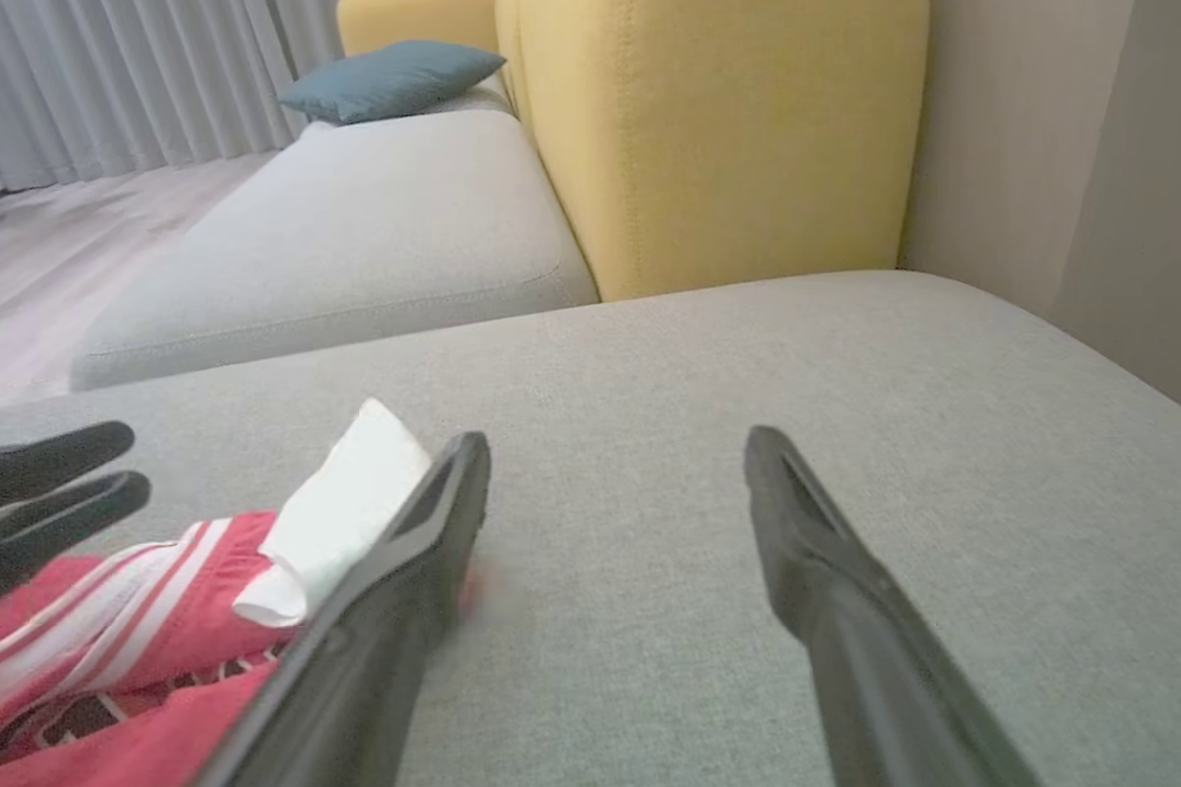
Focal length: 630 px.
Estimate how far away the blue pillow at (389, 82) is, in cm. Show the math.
Real size ~ 53.7 cm
Edge pixels: (297, 110), (490, 53)
Size in the image = sqrt((490 - 297)**2 + (110 - 53)**2) = 201 px
Distance = focal length * real size / size in the image = 630 * 53.7 / 201 = 168.3 cm
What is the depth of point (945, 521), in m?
0.278
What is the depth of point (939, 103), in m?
0.576
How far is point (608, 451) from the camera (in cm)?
33.2
